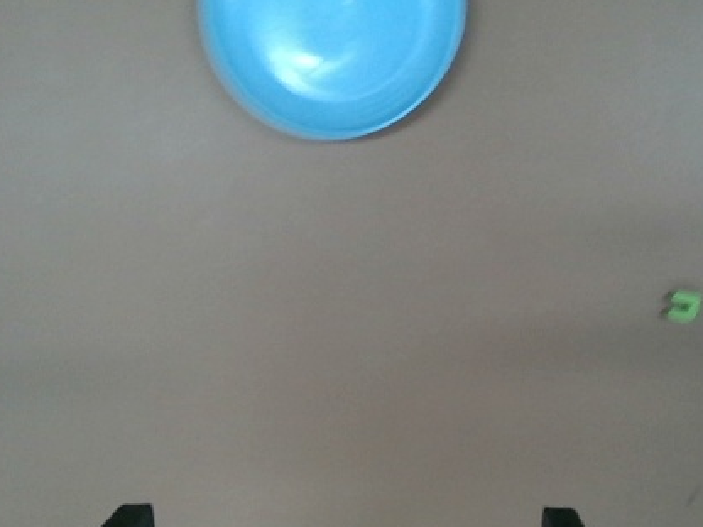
| depth of the blue plate at (333, 7) (inches) | 20.8 |
| est. distance the surface at (401, 414) to the surface at (700, 289) (inches) | 11.0 |
| distance between the surface at (4, 377) and the surface at (114, 159) (inches) | 8.9 |
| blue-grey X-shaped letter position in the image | Can't see any blue-grey X-shaped letter |
